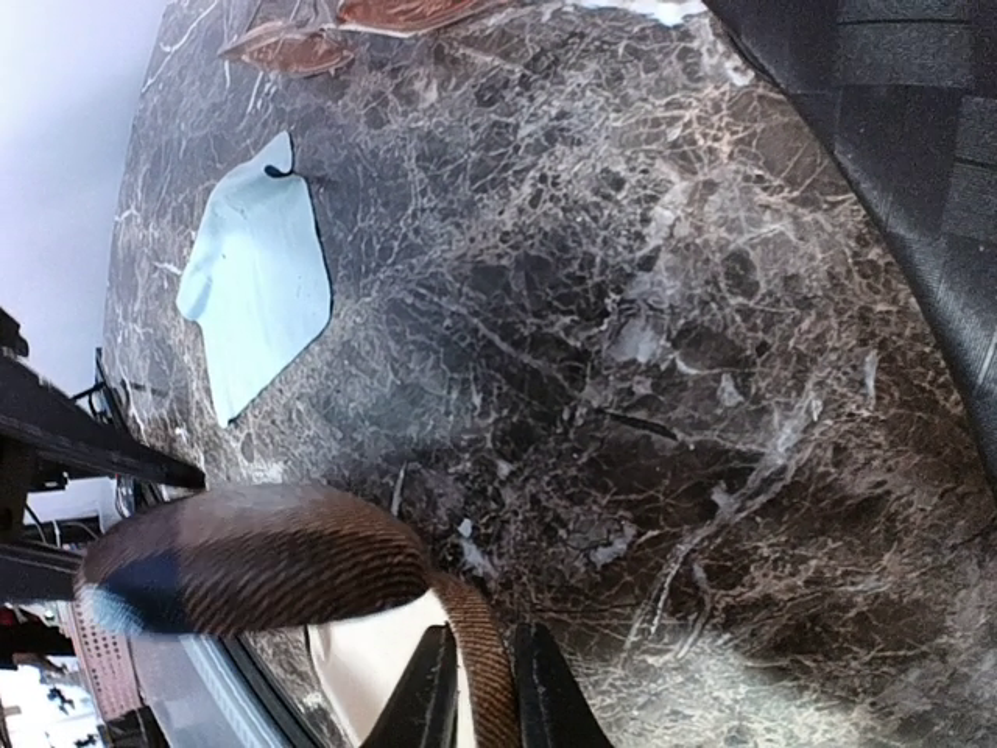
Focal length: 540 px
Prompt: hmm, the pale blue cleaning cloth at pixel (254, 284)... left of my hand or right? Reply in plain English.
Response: To reach the pale blue cleaning cloth at pixel (254, 284), the hand has to go left.

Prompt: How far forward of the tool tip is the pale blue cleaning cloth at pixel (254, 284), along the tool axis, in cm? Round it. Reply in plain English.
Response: To be level with the pale blue cleaning cloth at pixel (254, 284), the gripper must still advance 18cm.

